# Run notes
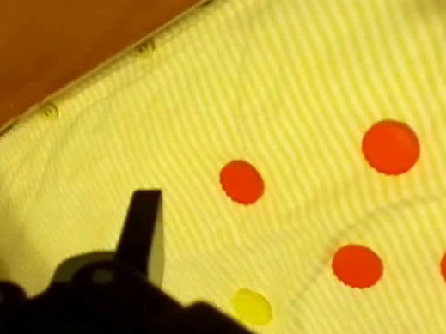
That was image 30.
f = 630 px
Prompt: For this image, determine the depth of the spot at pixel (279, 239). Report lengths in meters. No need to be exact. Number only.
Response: 0.43

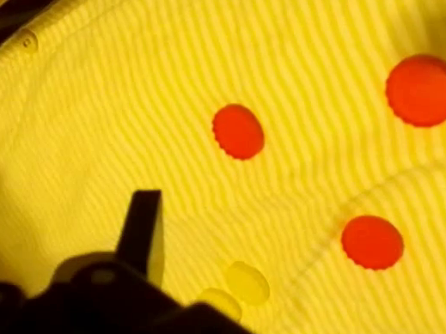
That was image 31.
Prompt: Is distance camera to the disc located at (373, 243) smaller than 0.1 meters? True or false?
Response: False.

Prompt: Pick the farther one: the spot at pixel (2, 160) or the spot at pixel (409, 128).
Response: spot at pixel (2, 160)

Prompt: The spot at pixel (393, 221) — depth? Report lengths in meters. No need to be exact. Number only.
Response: 0.32

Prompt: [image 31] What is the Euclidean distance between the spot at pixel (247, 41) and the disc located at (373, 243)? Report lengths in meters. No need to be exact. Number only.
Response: 0.12

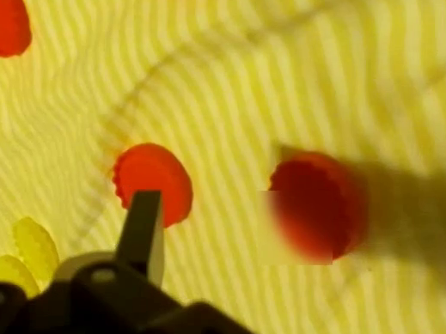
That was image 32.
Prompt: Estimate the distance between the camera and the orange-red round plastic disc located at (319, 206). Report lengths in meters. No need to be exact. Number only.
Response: 0.18

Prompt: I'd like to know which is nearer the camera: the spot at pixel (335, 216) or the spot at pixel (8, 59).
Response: spot at pixel (335, 216)

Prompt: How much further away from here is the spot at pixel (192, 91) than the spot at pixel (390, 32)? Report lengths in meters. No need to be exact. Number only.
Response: 0.05

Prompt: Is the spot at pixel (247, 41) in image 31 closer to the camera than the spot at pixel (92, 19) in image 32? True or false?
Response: False.

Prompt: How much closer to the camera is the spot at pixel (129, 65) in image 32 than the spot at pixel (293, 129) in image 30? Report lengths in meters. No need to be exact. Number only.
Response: 0.17

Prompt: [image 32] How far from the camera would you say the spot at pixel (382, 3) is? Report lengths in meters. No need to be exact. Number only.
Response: 0.15

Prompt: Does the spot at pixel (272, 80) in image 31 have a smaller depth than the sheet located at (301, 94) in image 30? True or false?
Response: True.

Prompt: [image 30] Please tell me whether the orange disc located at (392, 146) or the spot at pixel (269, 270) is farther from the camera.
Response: spot at pixel (269, 270)

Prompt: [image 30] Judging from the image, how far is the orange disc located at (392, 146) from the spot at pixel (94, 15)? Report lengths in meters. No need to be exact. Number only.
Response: 0.18

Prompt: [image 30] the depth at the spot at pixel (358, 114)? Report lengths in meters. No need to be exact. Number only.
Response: 0.36

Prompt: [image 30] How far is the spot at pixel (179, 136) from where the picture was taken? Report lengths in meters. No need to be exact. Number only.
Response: 0.43

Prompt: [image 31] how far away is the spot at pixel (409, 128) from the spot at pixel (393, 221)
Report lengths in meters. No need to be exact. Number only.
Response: 0.05

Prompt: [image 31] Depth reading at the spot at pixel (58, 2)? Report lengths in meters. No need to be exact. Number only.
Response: 0.39

